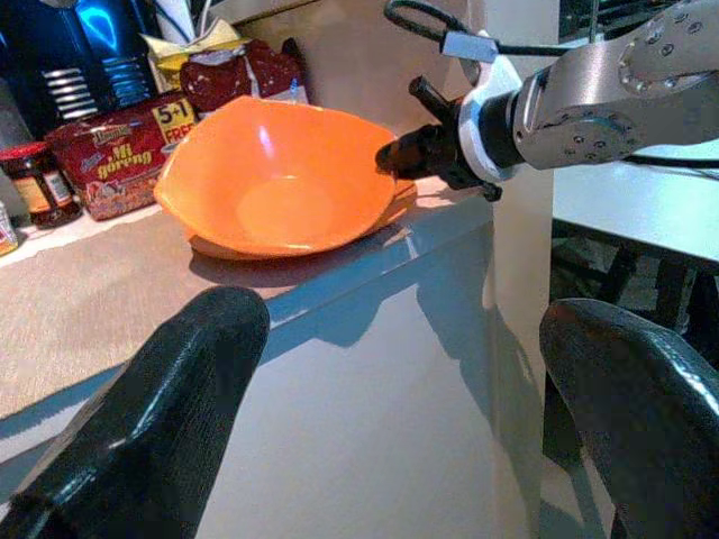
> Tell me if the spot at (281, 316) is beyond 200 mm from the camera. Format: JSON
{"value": true}
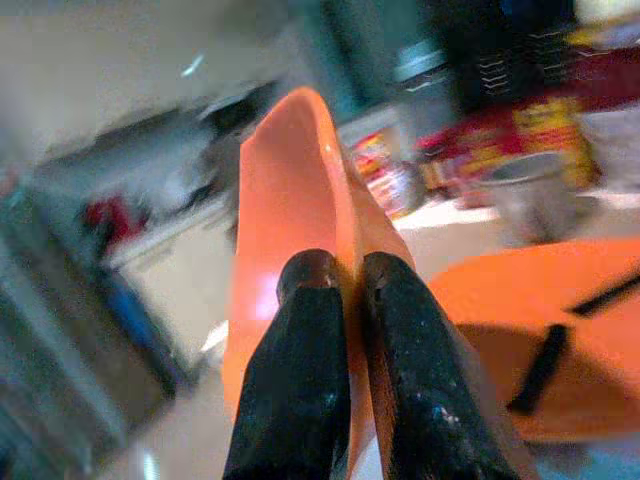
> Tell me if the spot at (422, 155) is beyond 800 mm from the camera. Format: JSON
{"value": false}
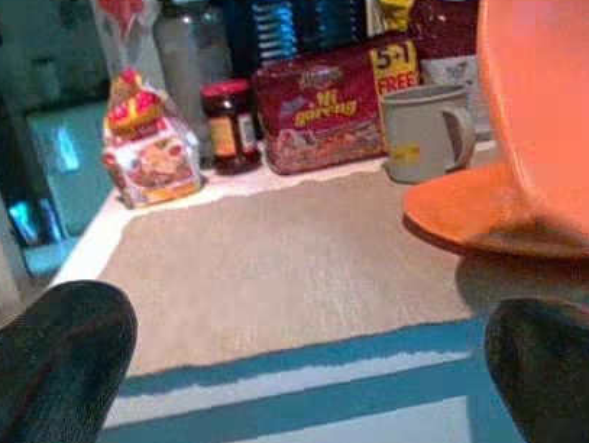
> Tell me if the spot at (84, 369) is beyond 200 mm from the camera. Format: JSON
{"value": false}
